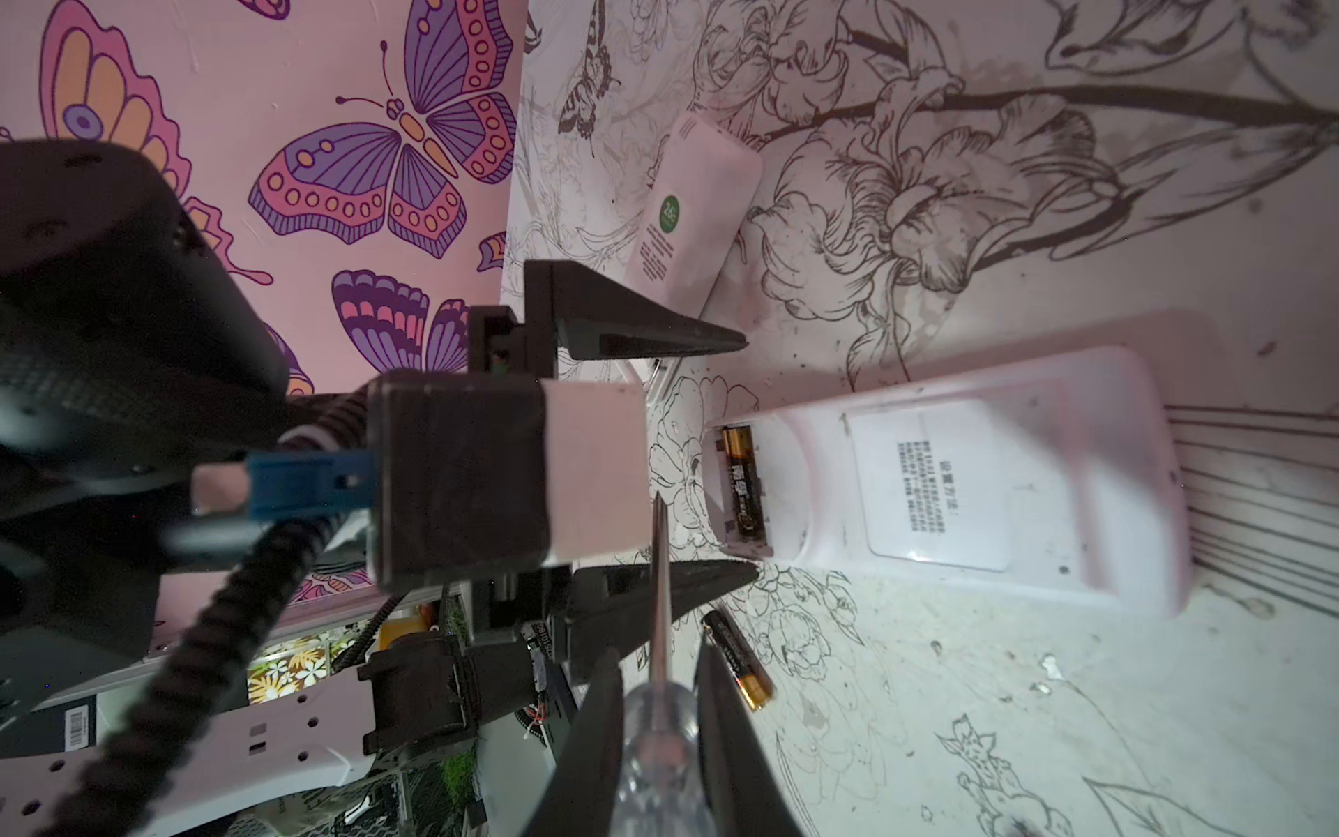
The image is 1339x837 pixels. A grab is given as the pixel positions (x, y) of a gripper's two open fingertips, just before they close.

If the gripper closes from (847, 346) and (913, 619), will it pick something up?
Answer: Yes

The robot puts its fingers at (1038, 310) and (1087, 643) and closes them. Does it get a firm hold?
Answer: No

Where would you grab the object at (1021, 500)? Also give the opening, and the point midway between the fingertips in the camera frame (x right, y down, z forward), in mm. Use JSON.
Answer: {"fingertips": [[836, 363], [873, 600]], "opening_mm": 77, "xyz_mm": [69, 24, 164]}

